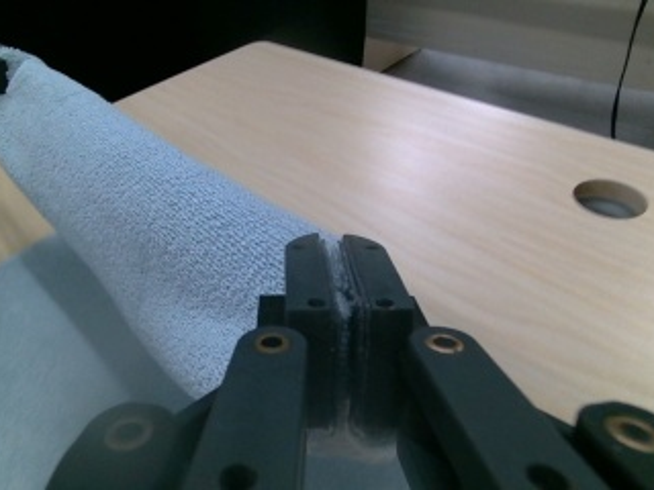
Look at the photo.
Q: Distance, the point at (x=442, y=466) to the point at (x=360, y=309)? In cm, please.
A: ~2.8 centimetres
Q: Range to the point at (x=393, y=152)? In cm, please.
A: Looks like 43.5 centimetres.
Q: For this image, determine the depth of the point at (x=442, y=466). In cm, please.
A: Roughly 6.2 centimetres from the viewpoint.
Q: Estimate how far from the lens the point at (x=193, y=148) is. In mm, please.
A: Roughly 478 millimetres from the viewpoint.
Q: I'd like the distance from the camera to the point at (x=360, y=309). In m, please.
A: Roughly 0.081 metres from the viewpoint.
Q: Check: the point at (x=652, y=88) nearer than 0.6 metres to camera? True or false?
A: False
